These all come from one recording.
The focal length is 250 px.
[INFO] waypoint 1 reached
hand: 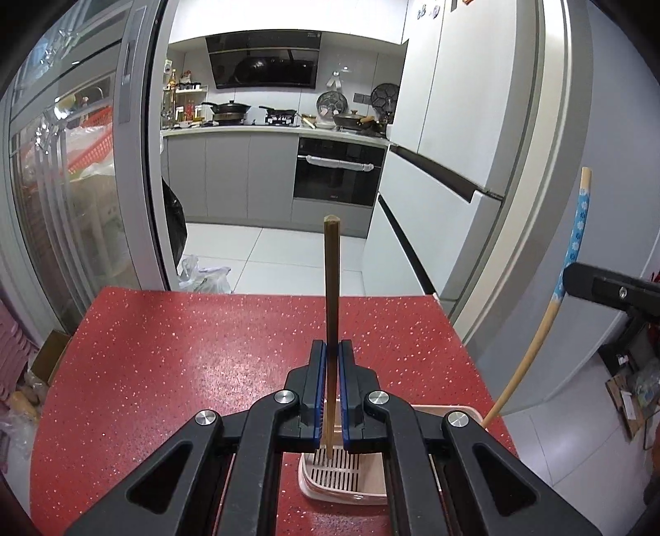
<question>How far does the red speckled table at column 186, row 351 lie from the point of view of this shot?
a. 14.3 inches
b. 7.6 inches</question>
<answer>a. 14.3 inches</answer>
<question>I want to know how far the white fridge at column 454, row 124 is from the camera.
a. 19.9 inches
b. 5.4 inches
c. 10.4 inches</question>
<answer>a. 19.9 inches</answer>
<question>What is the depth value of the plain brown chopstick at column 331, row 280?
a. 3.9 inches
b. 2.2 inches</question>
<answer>a. 3.9 inches</answer>
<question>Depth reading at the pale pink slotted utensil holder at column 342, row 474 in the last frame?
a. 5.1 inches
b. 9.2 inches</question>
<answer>b. 9.2 inches</answer>
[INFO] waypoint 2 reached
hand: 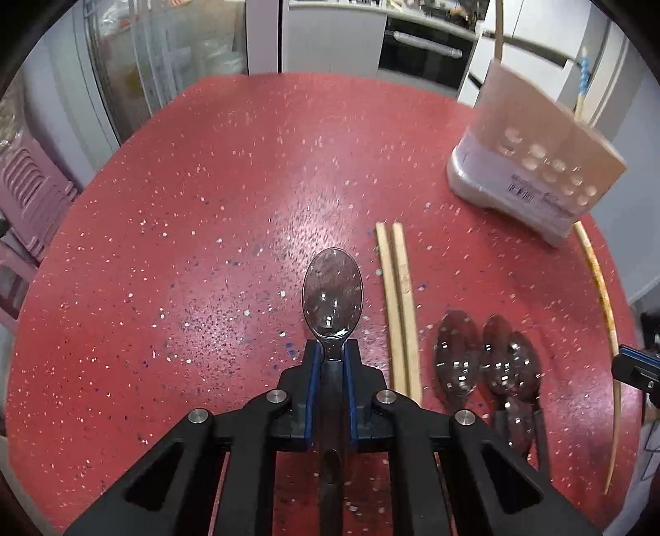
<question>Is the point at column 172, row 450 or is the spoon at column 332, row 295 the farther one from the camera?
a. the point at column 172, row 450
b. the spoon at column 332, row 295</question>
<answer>b. the spoon at column 332, row 295</answer>
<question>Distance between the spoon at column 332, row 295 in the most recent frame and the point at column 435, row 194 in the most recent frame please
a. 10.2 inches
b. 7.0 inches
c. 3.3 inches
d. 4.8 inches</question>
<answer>d. 4.8 inches</answer>
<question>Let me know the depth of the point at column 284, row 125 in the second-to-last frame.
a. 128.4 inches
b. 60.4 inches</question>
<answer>b. 60.4 inches</answer>
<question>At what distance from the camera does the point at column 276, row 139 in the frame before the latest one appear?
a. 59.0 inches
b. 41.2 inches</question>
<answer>a. 59.0 inches</answer>
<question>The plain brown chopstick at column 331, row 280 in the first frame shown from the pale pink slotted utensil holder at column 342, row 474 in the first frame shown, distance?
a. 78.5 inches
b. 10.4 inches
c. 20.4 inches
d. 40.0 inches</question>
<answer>b. 10.4 inches</answer>
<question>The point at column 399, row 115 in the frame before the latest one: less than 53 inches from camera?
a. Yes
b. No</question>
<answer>a. Yes</answer>
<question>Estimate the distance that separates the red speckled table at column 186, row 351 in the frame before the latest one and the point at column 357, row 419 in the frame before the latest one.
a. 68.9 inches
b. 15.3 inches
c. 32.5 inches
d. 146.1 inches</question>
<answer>b. 15.3 inches</answer>
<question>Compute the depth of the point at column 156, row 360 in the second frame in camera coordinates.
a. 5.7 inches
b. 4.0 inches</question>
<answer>b. 4.0 inches</answer>
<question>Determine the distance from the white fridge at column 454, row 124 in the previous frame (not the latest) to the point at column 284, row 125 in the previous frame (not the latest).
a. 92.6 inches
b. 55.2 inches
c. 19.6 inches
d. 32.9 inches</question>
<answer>b. 55.2 inches</answer>
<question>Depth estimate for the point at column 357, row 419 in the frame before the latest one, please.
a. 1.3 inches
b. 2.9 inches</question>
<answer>b. 2.9 inches</answer>
